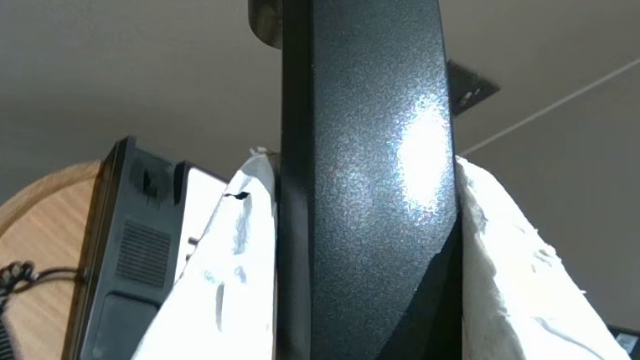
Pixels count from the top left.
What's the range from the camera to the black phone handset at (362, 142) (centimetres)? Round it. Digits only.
10

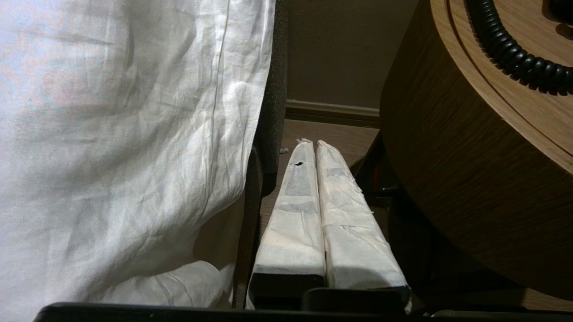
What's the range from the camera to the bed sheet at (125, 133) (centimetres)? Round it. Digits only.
15

